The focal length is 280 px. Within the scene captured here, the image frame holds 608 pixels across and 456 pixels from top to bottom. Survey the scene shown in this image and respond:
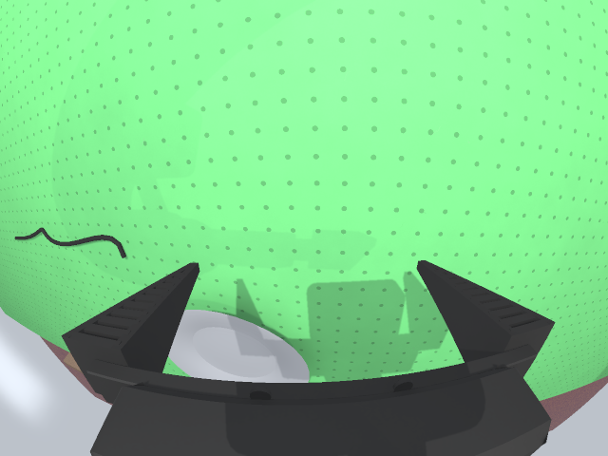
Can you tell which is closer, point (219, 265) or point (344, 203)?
point (344, 203)

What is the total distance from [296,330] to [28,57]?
34.1 centimetres

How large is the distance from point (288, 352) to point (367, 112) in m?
0.19

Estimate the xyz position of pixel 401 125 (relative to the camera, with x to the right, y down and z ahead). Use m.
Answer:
(0.052, -0.053, 0.134)

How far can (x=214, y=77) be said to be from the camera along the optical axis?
13.1 cm

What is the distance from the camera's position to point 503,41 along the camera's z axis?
0.326 ft

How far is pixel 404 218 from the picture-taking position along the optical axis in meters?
0.16

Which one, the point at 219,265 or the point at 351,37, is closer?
the point at 351,37

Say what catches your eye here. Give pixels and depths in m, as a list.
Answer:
- plate (234,351): 0.245 m

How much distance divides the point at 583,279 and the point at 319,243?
0.834 feet

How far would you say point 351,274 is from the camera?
185mm

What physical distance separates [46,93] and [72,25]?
0.210 feet

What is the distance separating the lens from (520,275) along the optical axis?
0.17 meters

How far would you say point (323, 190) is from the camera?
0.519 ft

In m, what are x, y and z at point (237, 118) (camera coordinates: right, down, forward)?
(-0.036, -0.061, 0.142)

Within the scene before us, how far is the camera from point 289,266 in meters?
0.19

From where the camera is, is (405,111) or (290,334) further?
(290,334)

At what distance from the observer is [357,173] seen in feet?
0.49
